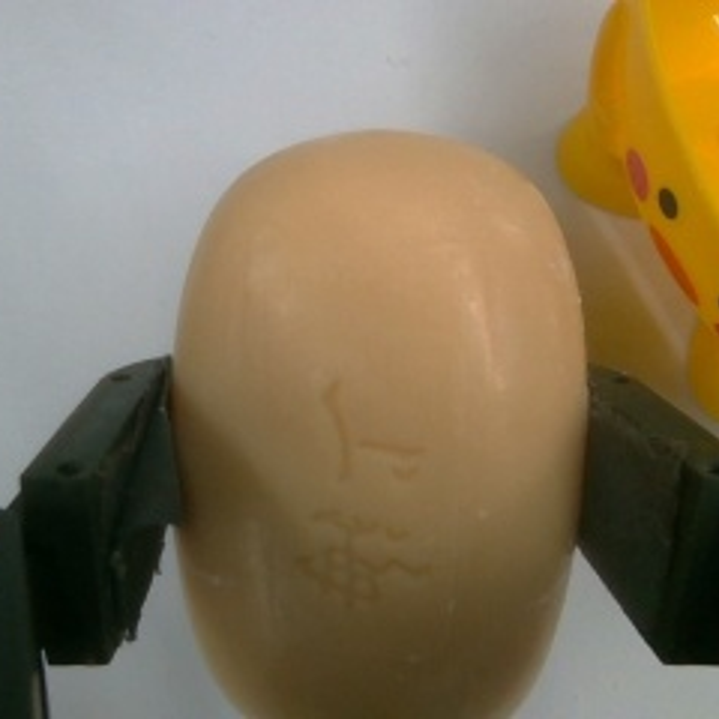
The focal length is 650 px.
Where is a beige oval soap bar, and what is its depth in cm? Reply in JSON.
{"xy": [378, 408], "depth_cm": 7.3}
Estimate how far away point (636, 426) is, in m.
0.075
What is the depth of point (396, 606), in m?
0.077
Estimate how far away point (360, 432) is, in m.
0.074
